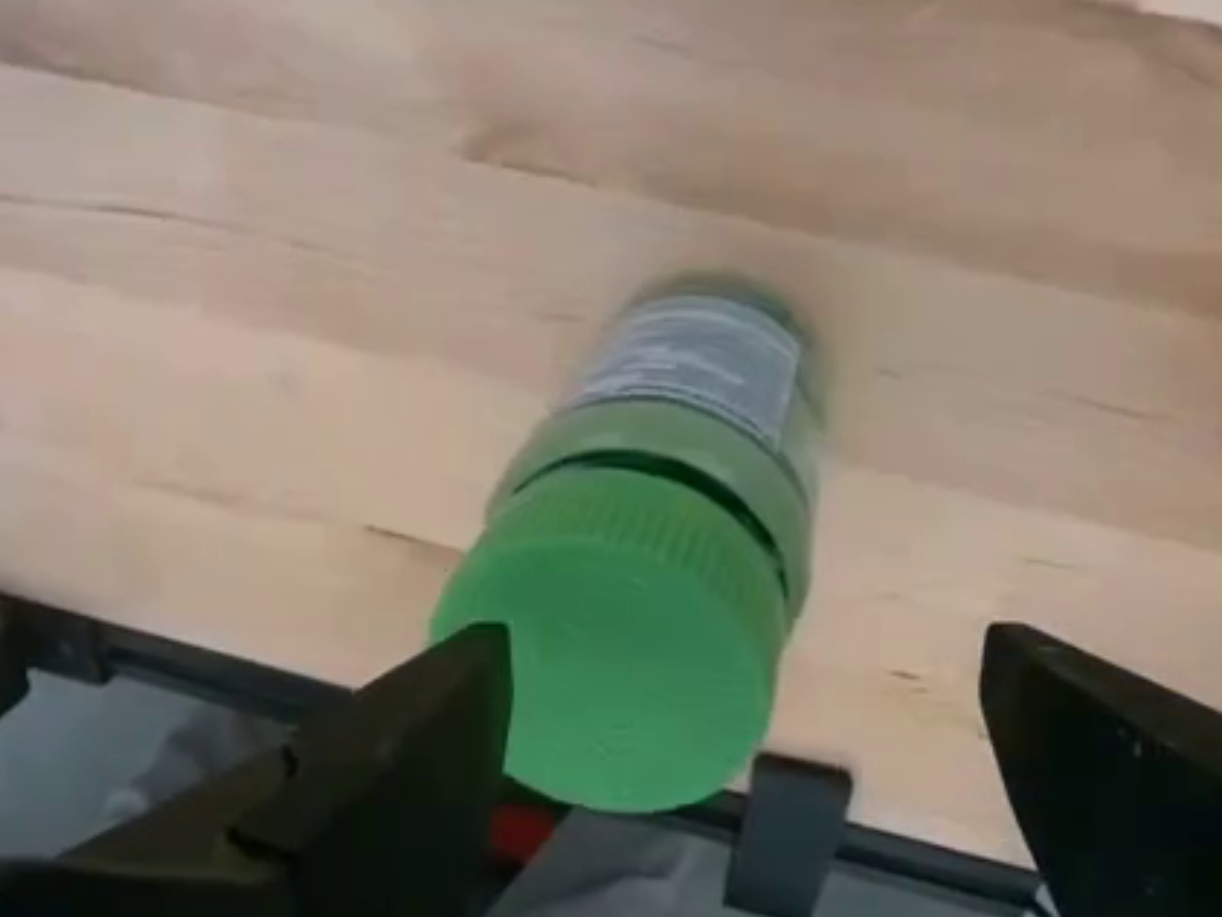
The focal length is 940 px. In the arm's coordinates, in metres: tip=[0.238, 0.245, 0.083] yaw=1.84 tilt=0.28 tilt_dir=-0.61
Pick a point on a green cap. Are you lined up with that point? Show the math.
Green cap: at (622, 576)
Spot straight below the gripper: (773, 608)
Offset right in the image ≈ -0.016 m
Offset up in the image ≈ 0.009 m
Image right, in the arm's axes = (cos(yaw), sin(yaw)) = (cos(1.84), sin(1.84)) = (-0.266, 0.964)
Image up, in the arm's axes = (-sin(yaw), cos(yaw)) = (-0.964, -0.266)
Move = offset right · image right + offset up · image up = -0.016 · (-0.266, 0.964) + 0.009 · (-0.964, -0.266) = (-0.004, -0.018) m
Goal = tip + move = (0.238, 0.245) + (-0.004, -0.018) = (0.234, 0.227) m
Distance to move = √((-0.004)² + (-0.018)²) = 0.018 m
Lined up (within 0.02 m)? 0.018 < 0.02, so yes
